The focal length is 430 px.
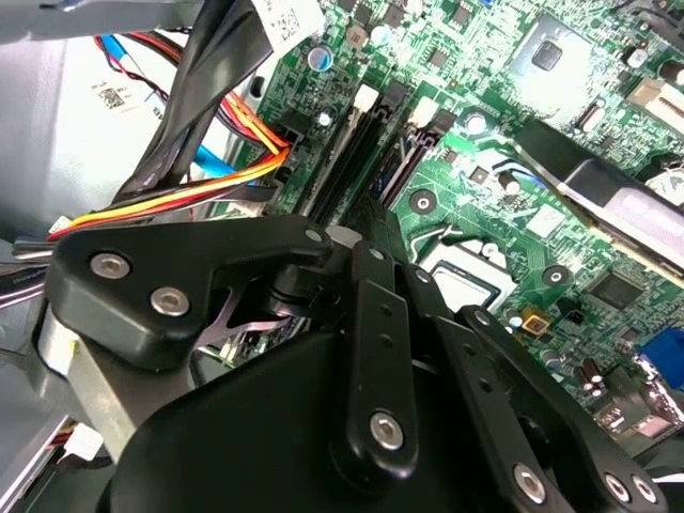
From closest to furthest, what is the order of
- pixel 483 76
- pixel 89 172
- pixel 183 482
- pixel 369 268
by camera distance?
pixel 183 482 → pixel 369 268 → pixel 483 76 → pixel 89 172

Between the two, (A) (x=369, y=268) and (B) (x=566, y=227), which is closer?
(A) (x=369, y=268)

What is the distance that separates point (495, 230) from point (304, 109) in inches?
3.90

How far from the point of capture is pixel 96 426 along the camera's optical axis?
0.07m

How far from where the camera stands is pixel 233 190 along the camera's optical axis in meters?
0.14

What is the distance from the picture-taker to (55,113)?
19.8 cm

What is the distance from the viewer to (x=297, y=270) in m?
0.11

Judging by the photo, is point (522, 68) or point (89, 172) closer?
point (522, 68)

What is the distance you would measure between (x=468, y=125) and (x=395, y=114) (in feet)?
0.10

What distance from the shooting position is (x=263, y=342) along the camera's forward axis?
22.4 centimetres

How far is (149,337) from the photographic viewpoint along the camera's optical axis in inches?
2.68

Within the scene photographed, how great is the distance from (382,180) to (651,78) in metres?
0.10

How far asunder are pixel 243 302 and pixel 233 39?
0.06 metres

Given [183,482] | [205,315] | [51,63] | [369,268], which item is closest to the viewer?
[183,482]

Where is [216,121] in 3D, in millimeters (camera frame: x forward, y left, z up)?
(184, 54, 57)

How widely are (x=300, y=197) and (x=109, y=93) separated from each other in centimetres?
8.1

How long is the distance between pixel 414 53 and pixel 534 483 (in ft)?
0.47

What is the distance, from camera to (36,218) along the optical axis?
22.7 centimetres

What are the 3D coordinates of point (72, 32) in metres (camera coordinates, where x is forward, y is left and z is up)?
(0.076, 0.049, 0.040)

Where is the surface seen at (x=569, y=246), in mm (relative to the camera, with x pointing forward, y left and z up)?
(192, -104, 3)

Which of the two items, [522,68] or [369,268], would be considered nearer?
[369,268]

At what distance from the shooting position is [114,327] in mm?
69

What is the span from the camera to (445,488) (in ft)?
0.22
